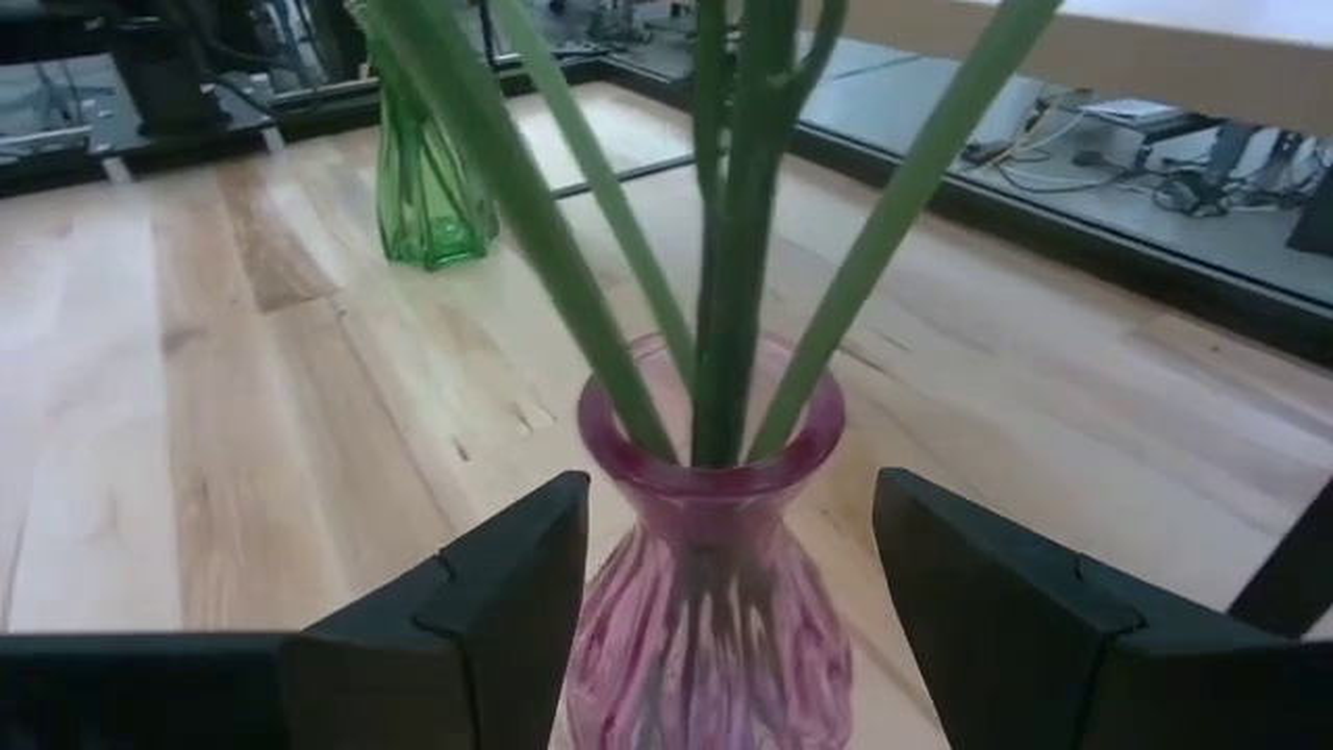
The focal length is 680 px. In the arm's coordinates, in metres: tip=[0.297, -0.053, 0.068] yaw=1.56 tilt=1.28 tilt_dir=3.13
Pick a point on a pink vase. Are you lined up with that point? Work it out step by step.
Pink vase: pixel (711, 659)
Going straight down, the gripper lands: below the image
Gap right in the image ≈ -0.004 m
Gap up in the image ≈ -0.015 m (as if seen from straight overhead; perspective puts the point's pixel above the landing spot)
Image right, in the arm's axes = (cos(yaw), sin(yaw)) = (cos(1.56), sin(1.56)) = (0.011, 1.000)
Image up, in the arm's axes = (-sin(yaw), cos(yaw)) = (-1.000, 0.011)
Move = gap right * image right + gap up * image up = -0.004 * (0.011, 1.000) + (-0.015) * (-1.000, 0.011) = (0.015, -0.004) m
Goal = tip + move = (0.297, -0.053) + (0.015, -0.004) = (0.312, -0.057) m
Length of the move = sqrt(0.015^2 + (-0.004)^2) = 0.016 m
Lined up (within 0.02 m)? 0.016 < 0.02, so yes
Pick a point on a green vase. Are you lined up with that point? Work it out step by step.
Green vase: pixel (432, 201)
Going straight down, the gripper lands: below the image
Gap right in the image ≈ -0.139 m
Gap up in the image ≈ 0.269 m
Image right, in the arm's axes = (cos(yaw), sin(yaw)) = (cos(1.56), sin(1.56)) = (0.011, 1.000)
Image up, in the arm's axes = (-sin(yaw), cos(yaw)) = (-1.000, 0.011)
Move = gap right * image right + gap up * image up = -0.139 * (0.011, 1.000) + 0.269 * (-1.000, 0.011) = (-0.271, -0.136) m
Goal = tip + move = (0.297, -0.053) + (-0.271, -0.136) = (0.026, -0.189) m
Length of the move = sqrt((-0.271)^2 + (-0.136)^2) = 0.303 m
Lined up (within 0.02 m)? 0.303 >= 0.02, so no
